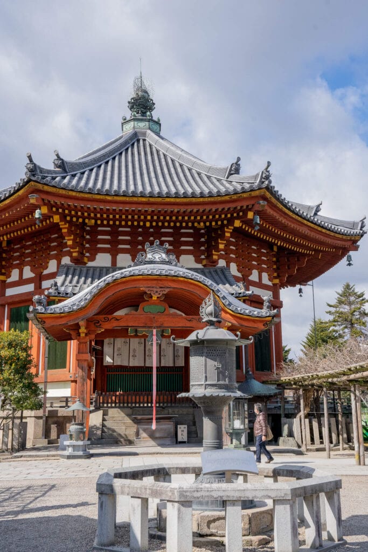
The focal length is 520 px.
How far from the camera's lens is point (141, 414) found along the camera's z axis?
1546 centimetres

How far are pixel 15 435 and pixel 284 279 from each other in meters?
10.8

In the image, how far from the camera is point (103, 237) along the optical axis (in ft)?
55.0

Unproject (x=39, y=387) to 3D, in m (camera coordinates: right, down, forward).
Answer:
(-4.35, 3.36, 15.70)

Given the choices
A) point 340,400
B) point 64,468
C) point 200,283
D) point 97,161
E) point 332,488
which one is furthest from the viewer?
point 97,161

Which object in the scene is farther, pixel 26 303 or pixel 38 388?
pixel 26 303

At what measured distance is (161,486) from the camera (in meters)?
5.19

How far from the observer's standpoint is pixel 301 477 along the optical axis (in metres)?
6.79

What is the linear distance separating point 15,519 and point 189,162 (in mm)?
15431

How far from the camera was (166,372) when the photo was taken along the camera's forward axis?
1711cm

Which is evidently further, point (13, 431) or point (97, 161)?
point (97, 161)

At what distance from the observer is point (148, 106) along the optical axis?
24812mm

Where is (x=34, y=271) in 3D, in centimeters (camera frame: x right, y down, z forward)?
(-505, -14, 1761)

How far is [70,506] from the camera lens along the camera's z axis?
7.40 m

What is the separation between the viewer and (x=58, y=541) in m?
5.72

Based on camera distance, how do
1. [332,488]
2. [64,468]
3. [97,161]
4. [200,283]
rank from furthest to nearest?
[97,161] → [200,283] → [64,468] → [332,488]

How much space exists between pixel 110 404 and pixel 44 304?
14.6 ft

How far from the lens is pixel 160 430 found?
14719mm

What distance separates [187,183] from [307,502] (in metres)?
13.4

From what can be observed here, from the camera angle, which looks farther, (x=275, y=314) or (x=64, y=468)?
(x=275, y=314)

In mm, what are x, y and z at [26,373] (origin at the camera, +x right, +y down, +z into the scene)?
(-4263, 2641, 14055)

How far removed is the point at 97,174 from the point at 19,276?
14.7 ft

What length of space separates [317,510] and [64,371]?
12.3m
